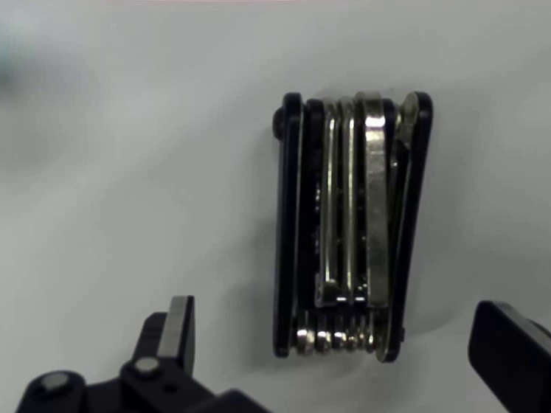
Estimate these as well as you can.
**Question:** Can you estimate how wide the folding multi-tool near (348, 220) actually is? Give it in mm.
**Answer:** 43 millimeters

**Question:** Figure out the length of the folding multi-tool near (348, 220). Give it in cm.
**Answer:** 8.4 centimeters

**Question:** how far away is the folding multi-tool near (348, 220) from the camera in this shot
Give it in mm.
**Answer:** 151 millimeters

